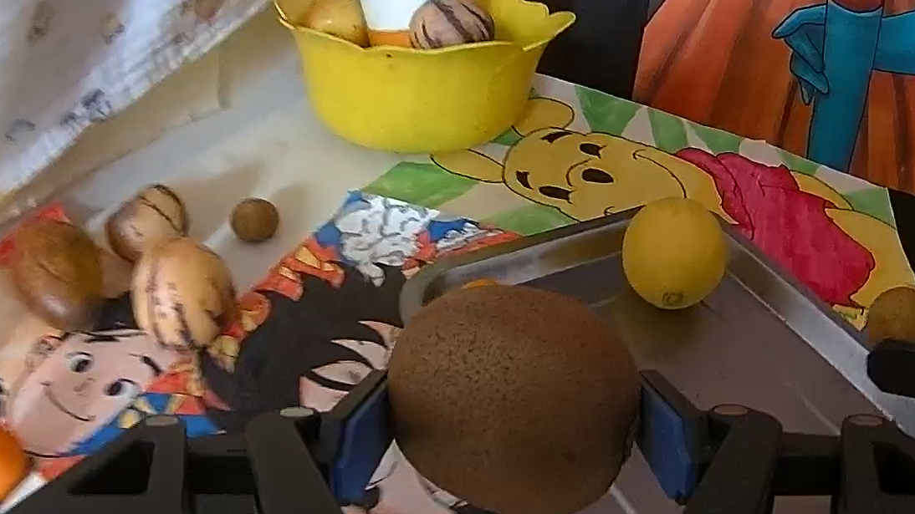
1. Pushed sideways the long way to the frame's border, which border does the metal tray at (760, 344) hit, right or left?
Left
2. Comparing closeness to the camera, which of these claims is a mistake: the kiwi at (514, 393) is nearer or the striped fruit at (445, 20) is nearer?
The striped fruit is nearer
